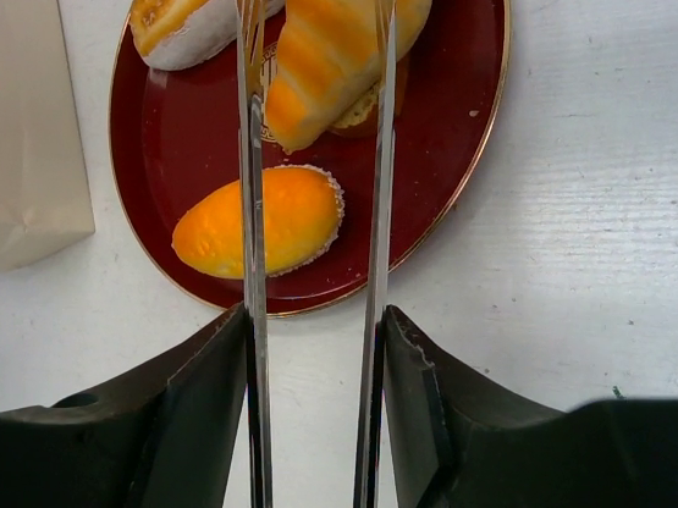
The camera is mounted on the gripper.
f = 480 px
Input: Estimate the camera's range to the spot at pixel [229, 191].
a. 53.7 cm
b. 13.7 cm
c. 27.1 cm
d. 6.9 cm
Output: c
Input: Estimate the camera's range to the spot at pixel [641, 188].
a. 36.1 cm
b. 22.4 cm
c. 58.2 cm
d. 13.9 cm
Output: b
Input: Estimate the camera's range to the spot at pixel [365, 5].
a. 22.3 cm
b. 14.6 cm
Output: a
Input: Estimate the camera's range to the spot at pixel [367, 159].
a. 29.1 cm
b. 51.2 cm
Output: a
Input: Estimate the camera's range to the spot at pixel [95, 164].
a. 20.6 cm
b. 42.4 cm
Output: b
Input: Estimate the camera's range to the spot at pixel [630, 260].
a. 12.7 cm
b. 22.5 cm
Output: b
